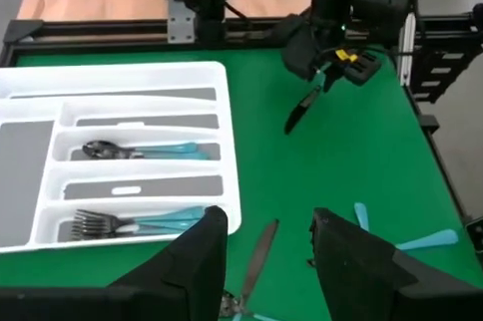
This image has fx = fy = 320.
**Is the shiny knife blade at (258, 256) positioned less than 18 cm from the arm's fingertips?**
no

